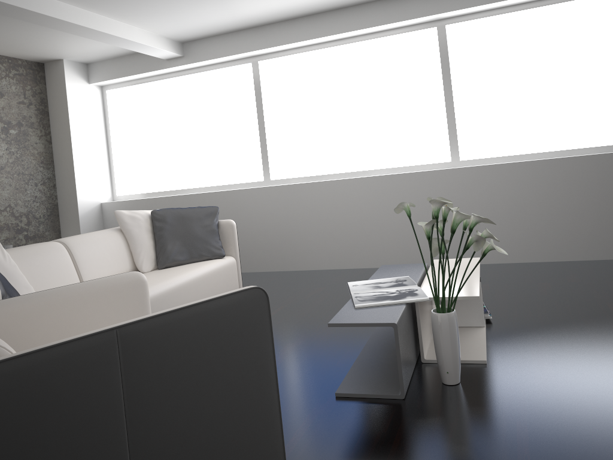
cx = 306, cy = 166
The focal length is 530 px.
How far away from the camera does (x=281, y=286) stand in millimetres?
4615

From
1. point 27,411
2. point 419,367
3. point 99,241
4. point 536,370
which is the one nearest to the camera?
point 27,411

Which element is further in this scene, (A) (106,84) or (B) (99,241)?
(A) (106,84)

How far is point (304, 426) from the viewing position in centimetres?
202

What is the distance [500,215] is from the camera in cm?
460

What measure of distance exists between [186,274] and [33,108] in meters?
3.37

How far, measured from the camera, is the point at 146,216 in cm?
407

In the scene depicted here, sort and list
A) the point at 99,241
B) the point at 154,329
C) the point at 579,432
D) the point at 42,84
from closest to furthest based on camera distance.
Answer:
the point at 154,329
the point at 579,432
the point at 99,241
the point at 42,84

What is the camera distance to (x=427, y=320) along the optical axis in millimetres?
2771

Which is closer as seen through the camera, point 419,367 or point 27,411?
point 27,411

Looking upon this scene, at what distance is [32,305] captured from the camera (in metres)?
1.73

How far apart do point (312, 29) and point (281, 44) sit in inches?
13.9

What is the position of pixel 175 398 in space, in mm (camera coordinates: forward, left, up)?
(1297, 322, -570)

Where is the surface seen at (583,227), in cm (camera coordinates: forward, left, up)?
(438, -230, -50)

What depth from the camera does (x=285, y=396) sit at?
231cm

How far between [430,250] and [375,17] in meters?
3.19

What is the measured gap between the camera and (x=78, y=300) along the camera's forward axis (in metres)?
1.84

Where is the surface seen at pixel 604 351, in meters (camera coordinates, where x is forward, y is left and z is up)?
(2.44, -1.38, -0.86)

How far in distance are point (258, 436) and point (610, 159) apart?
394cm

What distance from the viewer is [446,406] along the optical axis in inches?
81.3

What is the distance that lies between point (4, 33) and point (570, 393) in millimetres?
5058

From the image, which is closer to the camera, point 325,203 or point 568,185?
point 568,185

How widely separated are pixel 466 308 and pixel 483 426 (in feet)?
3.67
